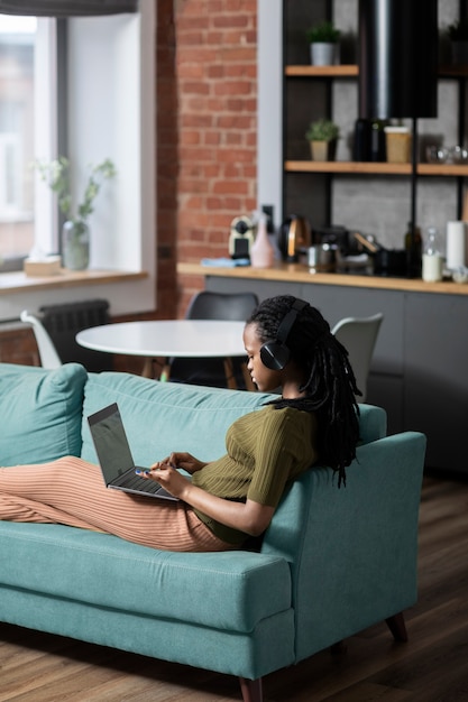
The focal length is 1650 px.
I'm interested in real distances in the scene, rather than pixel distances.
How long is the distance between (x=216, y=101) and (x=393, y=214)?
47.8 inches

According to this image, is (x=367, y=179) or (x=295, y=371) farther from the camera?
(x=367, y=179)

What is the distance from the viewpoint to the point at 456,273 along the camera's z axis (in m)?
7.42

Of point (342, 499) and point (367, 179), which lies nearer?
point (342, 499)

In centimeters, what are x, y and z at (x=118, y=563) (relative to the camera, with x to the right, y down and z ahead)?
(-31, 56, 438)

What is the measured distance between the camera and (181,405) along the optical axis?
496 cm

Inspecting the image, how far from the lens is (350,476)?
4.44 meters

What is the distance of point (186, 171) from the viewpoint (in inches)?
367

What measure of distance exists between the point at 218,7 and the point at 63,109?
1060 millimetres

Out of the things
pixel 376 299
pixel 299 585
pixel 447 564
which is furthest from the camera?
pixel 376 299

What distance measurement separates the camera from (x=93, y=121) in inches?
363

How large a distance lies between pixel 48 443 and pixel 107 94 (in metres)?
4.26

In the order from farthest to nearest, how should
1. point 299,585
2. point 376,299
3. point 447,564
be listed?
point 376,299, point 447,564, point 299,585

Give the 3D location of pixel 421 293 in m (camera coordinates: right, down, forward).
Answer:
(0.84, -0.26, 7.44)

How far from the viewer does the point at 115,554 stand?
4.40 m

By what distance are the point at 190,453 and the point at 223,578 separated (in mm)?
735

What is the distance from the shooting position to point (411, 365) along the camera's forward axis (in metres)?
7.54

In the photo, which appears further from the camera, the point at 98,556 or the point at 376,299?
the point at 376,299

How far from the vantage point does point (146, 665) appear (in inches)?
183

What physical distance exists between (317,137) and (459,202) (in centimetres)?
83

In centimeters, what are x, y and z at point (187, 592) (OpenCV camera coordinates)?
(-12, 61, 420)

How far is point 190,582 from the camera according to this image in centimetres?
419

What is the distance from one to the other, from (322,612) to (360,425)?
23.3 inches
